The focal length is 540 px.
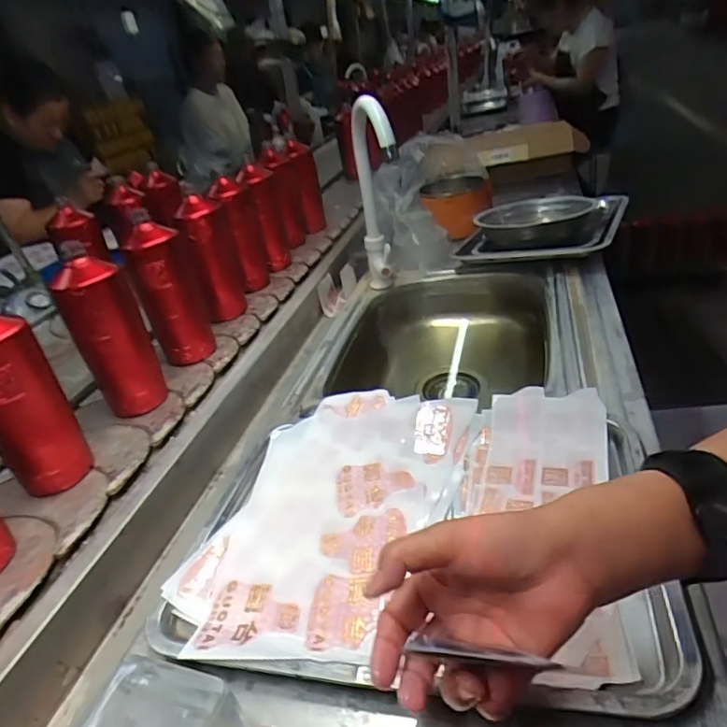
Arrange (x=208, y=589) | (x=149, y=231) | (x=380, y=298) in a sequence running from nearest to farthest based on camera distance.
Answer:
(x=208, y=589)
(x=149, y=231)
(x=380, y=298)

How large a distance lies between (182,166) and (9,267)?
108.7 centimetres

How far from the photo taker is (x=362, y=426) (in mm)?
597

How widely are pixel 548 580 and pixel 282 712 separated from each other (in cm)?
20.8

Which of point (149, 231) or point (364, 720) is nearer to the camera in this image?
point (364, 720)

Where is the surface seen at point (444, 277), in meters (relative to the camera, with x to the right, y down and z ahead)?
(0.143, -0.152, 0.966)

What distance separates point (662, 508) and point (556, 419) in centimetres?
24.0

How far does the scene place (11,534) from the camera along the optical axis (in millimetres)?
531

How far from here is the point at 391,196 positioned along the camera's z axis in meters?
1.130

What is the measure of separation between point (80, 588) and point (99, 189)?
1.532 meters

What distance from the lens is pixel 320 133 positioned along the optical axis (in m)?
2.513

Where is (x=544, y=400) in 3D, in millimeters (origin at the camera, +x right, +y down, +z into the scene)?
(183, 37, 551)

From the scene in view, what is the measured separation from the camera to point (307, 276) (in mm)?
1026

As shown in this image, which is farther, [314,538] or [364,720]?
[314,538]

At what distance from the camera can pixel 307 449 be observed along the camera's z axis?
59.4 centimetres

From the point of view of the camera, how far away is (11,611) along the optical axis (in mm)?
443

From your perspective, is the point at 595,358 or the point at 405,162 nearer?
the point at 595,358

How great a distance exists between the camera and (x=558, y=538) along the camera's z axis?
29.1cm

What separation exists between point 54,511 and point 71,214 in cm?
58.4

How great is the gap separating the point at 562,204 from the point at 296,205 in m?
0.527

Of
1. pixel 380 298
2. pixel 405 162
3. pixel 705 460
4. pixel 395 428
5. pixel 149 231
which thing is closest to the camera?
pixel 705 460

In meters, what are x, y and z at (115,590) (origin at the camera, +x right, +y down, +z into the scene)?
(-0.222, 0.203, 0.488)

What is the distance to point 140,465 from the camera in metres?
0.591
